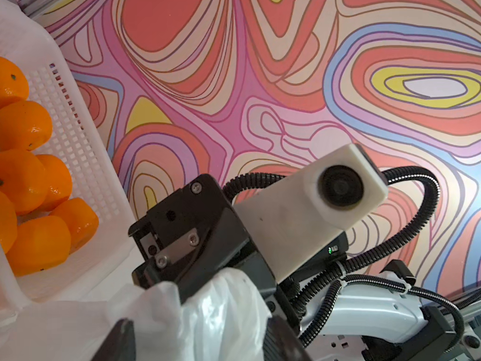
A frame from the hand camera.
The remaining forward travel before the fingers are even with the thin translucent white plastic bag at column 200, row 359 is 8 millimeters.
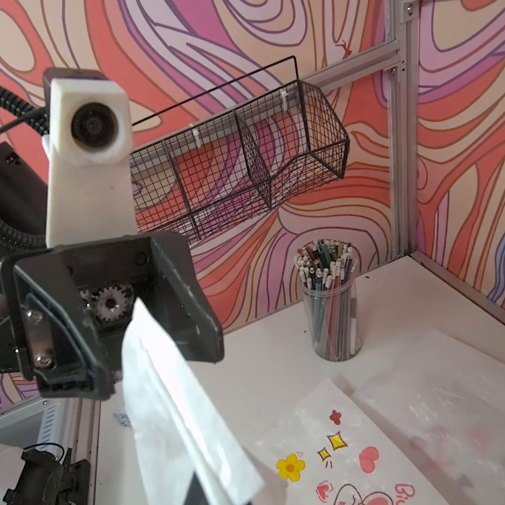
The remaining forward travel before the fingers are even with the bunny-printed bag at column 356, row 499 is 216 millimeters.
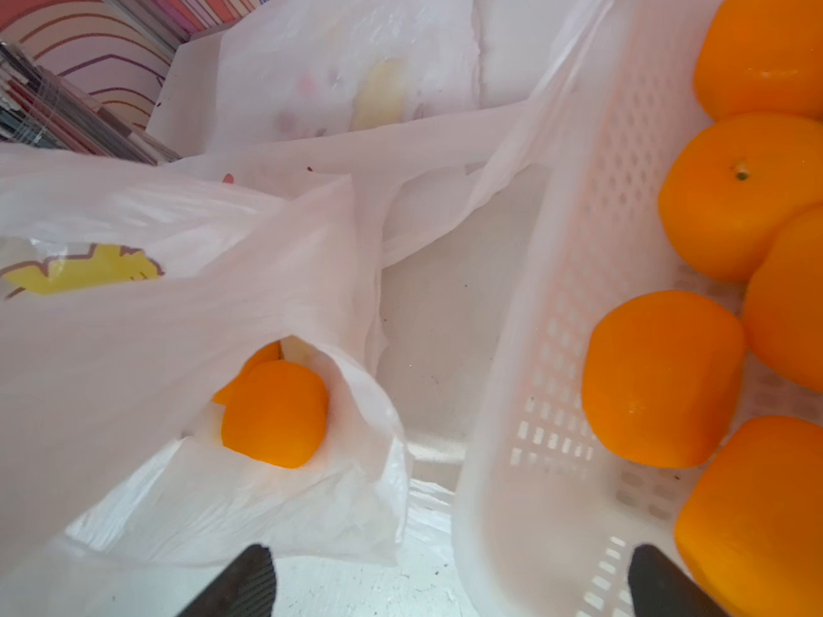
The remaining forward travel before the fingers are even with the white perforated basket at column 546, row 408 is 90 millimeters.
